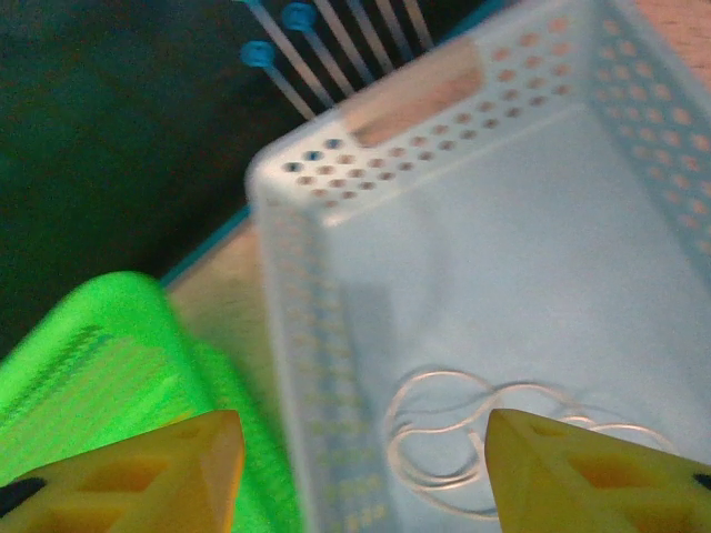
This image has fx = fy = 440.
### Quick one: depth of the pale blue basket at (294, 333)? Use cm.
I'd say 23 centimeters.

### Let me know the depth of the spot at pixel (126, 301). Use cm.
About 26 centimeters.

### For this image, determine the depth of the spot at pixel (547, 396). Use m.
Roughly 0.23 meters from the viewpoint.

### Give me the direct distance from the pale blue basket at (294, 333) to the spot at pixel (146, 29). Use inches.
Somewhere around 8 inches.

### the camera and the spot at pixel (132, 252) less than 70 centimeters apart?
yes

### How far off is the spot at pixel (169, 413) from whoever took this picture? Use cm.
Somewhere near 33 centimeters.

